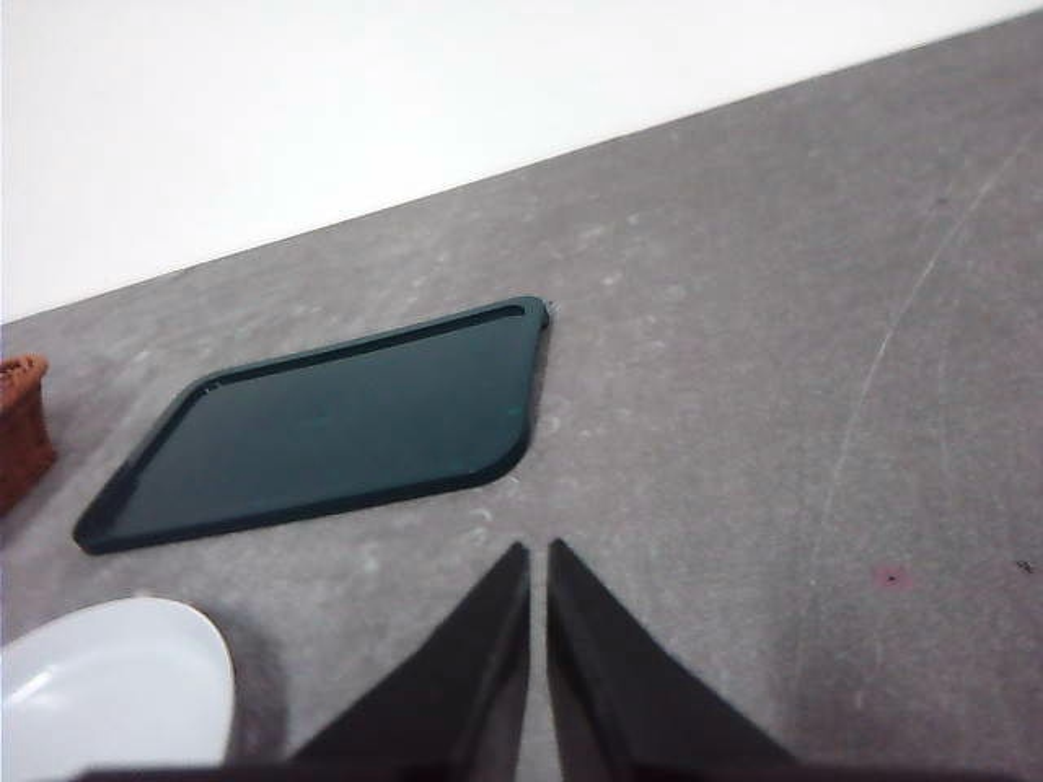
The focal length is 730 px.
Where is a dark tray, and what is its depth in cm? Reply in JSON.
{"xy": [328, 427], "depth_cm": 41.9}
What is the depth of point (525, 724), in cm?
23.4
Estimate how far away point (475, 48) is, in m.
0.651
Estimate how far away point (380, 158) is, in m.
0.714
